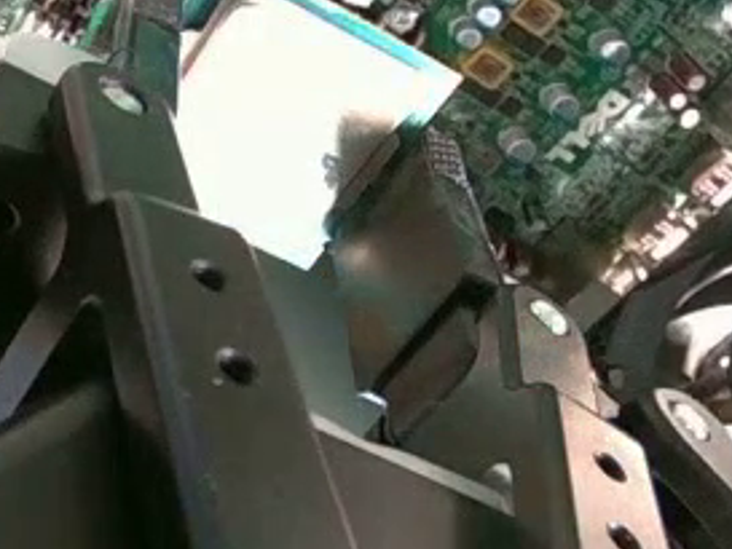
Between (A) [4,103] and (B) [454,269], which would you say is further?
(B) [454,269]

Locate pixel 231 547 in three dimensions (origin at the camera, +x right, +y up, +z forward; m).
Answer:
(-0.009, -0.017, 0.067)

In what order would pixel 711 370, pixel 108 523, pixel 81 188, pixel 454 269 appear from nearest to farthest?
1. pixel 108 523
2. pixel 81 188
3. pixel 454 269
4. pixel 711 370

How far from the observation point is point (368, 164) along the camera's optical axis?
158 mm

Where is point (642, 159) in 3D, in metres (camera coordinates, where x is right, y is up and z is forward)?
(0.078, 0.033, 0.320)

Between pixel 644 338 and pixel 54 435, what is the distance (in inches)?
8.72

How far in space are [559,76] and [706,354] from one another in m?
0.08

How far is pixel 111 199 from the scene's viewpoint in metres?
0.09

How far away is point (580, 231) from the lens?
0.33m

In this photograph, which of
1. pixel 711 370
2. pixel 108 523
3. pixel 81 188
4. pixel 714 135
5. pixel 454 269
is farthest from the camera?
pixel 714 135

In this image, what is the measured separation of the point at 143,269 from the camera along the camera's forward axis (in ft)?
0.28

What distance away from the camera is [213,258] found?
0.305 feet

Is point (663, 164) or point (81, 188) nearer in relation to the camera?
point (81, 188)

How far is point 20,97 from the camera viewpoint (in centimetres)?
11.5

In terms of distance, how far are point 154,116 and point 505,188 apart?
21.4cm

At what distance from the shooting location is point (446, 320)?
139 millimetres

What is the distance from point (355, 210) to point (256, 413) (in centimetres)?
8.5

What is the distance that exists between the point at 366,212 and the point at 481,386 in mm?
46

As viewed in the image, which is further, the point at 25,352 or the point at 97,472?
the point at 25,352

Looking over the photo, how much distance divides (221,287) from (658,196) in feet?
0.84

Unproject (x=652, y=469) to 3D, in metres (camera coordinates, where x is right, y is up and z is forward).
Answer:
(0.034, -0.024, 0.134)

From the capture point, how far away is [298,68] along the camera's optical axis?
145 millimetres

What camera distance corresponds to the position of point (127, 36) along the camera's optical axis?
134 millimetres
